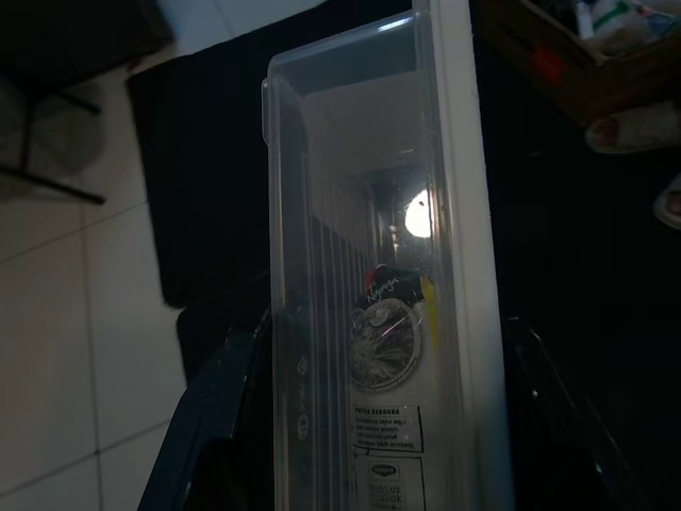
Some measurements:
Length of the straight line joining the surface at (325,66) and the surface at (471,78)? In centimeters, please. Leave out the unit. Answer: 5.6
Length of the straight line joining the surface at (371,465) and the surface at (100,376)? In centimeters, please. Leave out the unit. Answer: 88.5
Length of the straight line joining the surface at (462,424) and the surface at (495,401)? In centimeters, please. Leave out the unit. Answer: 0.7
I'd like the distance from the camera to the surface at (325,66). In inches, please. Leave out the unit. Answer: 5.0
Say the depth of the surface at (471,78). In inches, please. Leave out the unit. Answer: 3.4
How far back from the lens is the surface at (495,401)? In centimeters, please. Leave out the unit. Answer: 7.2
